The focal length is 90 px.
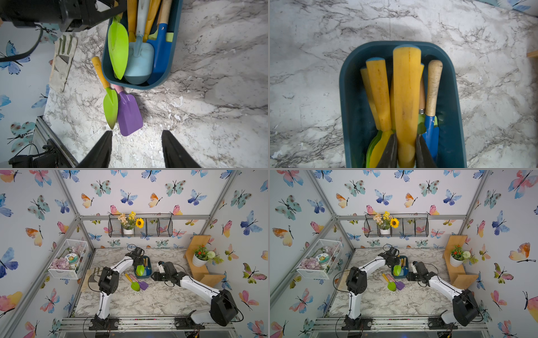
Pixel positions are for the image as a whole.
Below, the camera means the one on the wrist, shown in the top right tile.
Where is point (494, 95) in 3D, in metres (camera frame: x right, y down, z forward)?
(0.257, 0.026, 0.269)

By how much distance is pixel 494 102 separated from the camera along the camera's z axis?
267mm

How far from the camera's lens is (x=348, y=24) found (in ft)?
0.56

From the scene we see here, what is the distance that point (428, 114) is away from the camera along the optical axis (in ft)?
0.55

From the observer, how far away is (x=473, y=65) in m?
0.25

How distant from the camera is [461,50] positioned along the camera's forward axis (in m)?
0.24

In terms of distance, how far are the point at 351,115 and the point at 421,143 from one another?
0.09 meters

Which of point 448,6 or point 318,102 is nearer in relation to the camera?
point 318,102

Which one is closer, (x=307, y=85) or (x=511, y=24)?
(x=307, y=85)

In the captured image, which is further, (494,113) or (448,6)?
(494,113)

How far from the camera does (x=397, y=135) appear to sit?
0.07m

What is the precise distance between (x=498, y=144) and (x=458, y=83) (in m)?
0.20

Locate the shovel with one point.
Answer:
(406, 94)

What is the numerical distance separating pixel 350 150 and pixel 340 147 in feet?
0.25

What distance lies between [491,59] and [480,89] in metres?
0.09

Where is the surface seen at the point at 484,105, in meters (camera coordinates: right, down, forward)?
(0.216, 0.051, 0.256)

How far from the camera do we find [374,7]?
0.19 m

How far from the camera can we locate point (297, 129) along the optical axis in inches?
5.64
